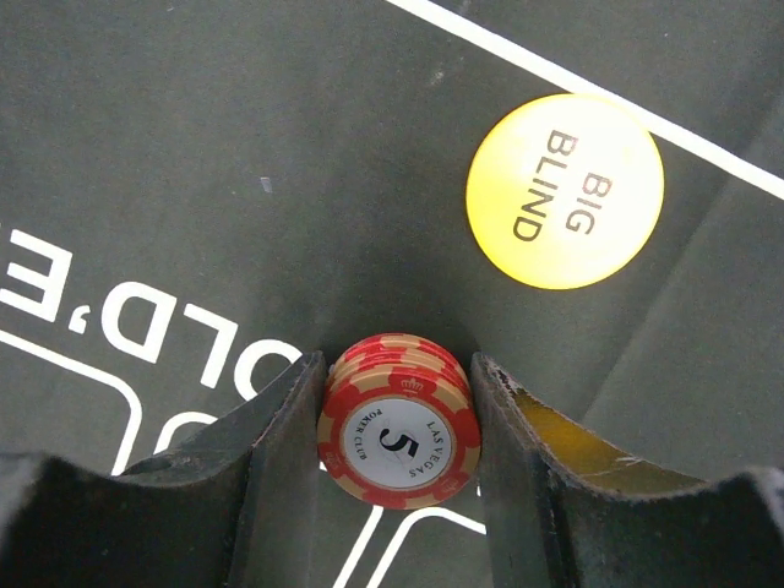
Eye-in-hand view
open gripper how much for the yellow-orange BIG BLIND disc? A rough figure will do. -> 5 centimeters
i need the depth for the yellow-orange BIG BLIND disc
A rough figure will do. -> 13 centimeters
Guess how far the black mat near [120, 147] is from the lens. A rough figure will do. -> 14 centimeters
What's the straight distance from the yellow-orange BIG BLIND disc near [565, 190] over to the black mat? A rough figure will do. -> 11 centimeters
